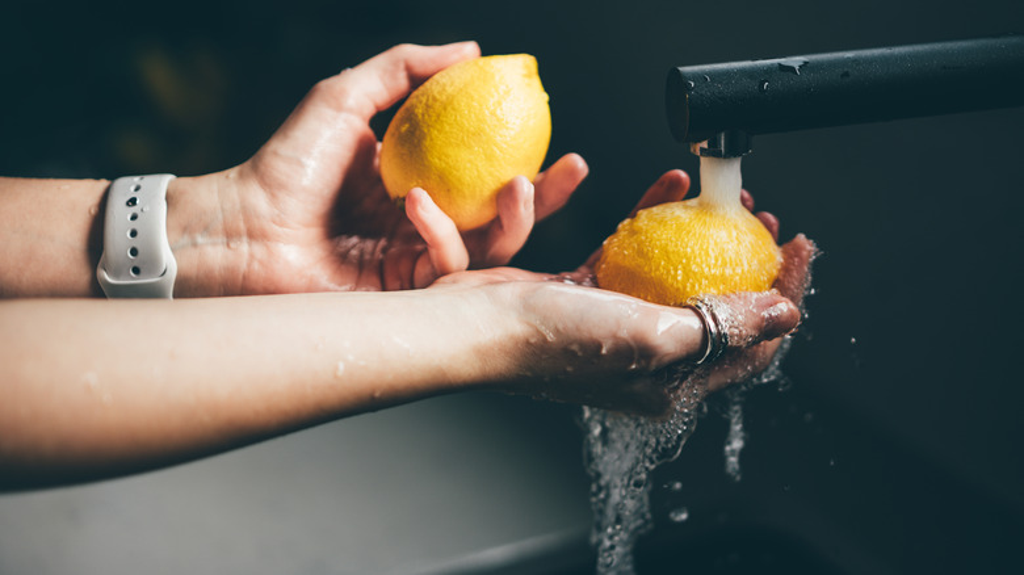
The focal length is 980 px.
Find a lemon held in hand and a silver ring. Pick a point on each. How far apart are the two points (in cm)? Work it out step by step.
Lemon held in hand: at (692, 244), depth: about 35.8 cm
Silver ring: at (709, 330), depth: about 34.6 cm
Difference across the image: about 3.1 cm
Depth difference = 35.8 - 34.6 = 1.2 cm
Total distance = sqrt(difference across the image^2 + depth difference^2) = sqrt(3.1^2 + 1.2^2) = 3.3 cm
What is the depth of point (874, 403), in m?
0.475
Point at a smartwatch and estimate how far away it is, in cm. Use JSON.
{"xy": [137, 239], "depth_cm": 42.2}
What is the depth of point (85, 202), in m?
0.442
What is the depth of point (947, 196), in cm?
41.9
